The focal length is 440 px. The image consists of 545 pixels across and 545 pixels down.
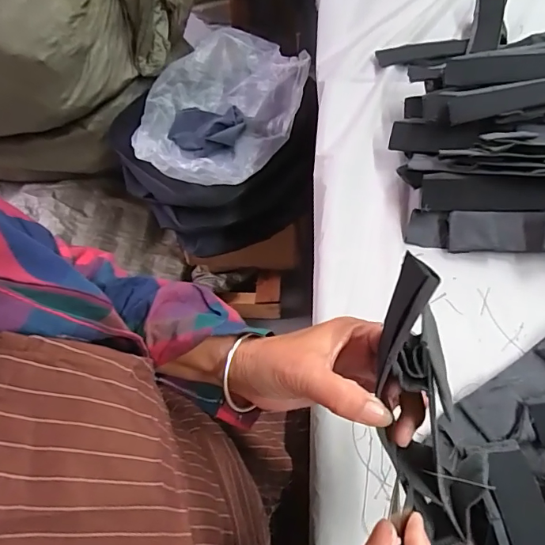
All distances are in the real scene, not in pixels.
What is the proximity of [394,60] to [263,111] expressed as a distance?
0.394m

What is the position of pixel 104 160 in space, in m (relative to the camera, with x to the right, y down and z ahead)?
(-0.469, -0.314, 1.275)

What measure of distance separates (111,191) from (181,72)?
20.74 inches

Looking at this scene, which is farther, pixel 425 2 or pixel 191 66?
pixel 191 66

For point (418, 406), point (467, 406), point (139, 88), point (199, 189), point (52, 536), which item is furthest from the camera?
point (139, 88)

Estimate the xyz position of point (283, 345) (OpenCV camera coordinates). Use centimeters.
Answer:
(0.8, 4.7, 28.5)

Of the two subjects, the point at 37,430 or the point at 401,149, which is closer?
the point at 37,430

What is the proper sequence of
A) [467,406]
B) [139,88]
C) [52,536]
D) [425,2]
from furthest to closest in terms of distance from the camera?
[139,88] → [425,2] → [467,406] → [52,536]

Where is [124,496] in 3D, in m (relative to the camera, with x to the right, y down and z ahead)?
(-0.071, 0.108, 0.217)

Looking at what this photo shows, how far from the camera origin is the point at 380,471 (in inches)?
15.80

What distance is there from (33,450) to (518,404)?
1.292ft

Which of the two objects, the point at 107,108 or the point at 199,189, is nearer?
the point at 199,189

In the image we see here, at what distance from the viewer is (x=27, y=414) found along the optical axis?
19.6cm

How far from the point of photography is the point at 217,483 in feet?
1.230

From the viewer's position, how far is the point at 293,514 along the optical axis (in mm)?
457

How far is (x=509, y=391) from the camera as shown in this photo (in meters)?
0.408

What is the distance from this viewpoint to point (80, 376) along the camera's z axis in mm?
218

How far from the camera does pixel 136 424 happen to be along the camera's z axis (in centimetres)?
23.6

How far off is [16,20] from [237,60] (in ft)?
1.461

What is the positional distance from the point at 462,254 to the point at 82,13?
91.4 centimetres

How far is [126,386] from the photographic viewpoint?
0.238 m

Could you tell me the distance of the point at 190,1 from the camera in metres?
1.076

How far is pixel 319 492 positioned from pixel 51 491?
10.64 inches
